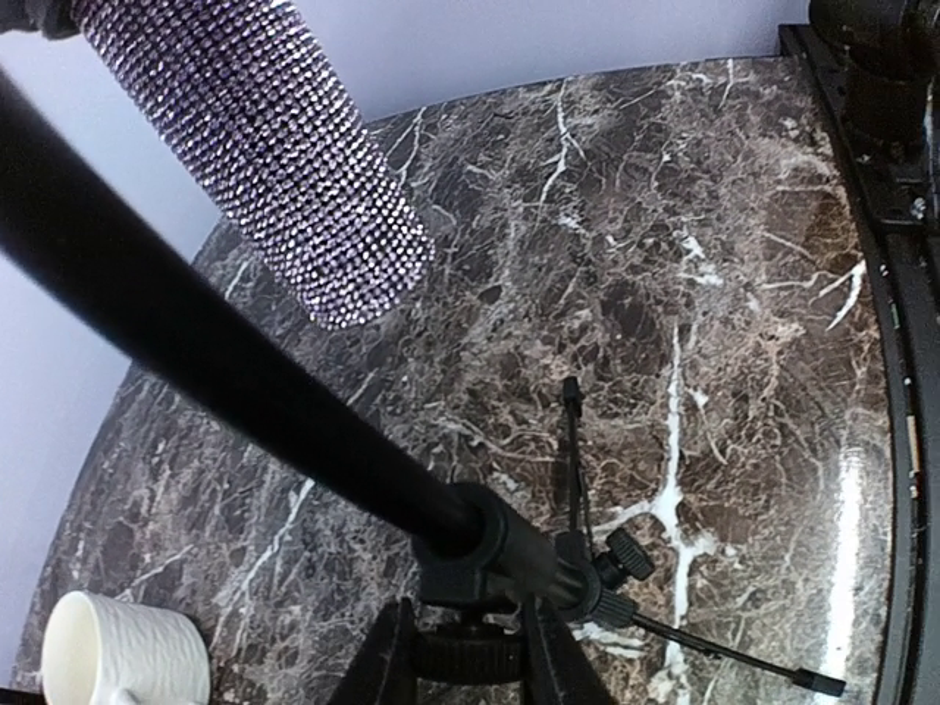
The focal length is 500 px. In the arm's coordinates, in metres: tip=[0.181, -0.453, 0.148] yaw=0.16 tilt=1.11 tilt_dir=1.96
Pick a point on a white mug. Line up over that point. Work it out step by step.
White mug: pixel (112, 652)
Where the gripper would land: (595, 644)
Error right in the image ≈ -0.244 m
Error up in the image ≈ -0.024 m
Image right, in the arm's axes = (cos(yaw), sin(yaw)) = (cos(0.16), sin(0.16)) = (0.987, 0.159)
Image up, in the arm's axes = (-sin(yaw), cos(yaw)) = (-0.159, 0.987)
Move = error right · image right + error up · image up = -0.244 · (0.987, 0.159) + (-0.024) · (-0.159, 0.987) = (-0.237, -0.062) m
Target = tip + move = (0.181, -0.453) + (-0.237, -0.062) = (-0.056, -0.515) m
Length of the move = √((-0.237)² + (-0.062)²) = 0.245 m
Lined up before moving (within 0.02 m)? 0.245 ≥ 0.02, so no
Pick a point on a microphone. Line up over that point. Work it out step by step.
Microphone: pixel (232, 81)
Where the gripper would land: (595, 644)
Error right in the image ≈ -0.006 m
Error up in the image ≈ 0.073 m
Image right, in the arm's axes = (cos(yaw), sin(yaw)) = (cos(0.16), sin(0.16)) = (0.987, 0.159)
Image up, in the arm's axes = (-sin(yaw), cos(yaw)) = (-0.159, 0.987)
Move = error right · image right + error up · image up = -0.006 · (0.987, 0.159) + 0.073 · (-0.159, 0.987) = (-0.018, 0.071) m
Target = tip + move = (0.181, -0.453) + (-0.018, 0.071) = (0.163, -0.382) m
Length of the move = √((-0.018)² + 0.071²) = 0.073 m
Lined up before moving (within 0.02 m)? 0.073 ≥ 0.02, so no
